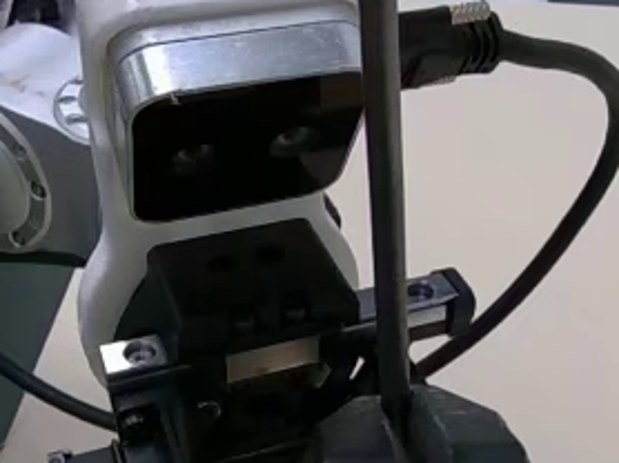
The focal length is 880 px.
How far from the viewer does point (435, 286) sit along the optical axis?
205mm

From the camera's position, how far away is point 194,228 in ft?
0.546

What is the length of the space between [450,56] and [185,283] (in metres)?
0.063

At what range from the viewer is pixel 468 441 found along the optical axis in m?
0.076

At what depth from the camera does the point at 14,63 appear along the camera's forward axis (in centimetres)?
25.5

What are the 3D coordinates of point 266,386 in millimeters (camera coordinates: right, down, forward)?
(-9, 31, 170)

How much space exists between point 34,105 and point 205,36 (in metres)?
0.123

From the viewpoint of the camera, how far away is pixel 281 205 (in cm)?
16.9

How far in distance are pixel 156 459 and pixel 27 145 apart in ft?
0.376

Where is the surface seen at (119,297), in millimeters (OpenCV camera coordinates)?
(-38, 14, 176)

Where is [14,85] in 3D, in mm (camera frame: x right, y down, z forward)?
(-82, -40, 249)

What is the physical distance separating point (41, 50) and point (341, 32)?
14.7 centimetres

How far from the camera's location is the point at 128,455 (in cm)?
16.6

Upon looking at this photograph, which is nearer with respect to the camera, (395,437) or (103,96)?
(395,437)

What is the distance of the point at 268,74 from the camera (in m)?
0.135

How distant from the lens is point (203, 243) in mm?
169

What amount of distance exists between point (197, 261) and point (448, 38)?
61 millimetres

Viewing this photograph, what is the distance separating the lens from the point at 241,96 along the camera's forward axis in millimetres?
135

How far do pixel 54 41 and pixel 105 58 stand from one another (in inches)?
5.40
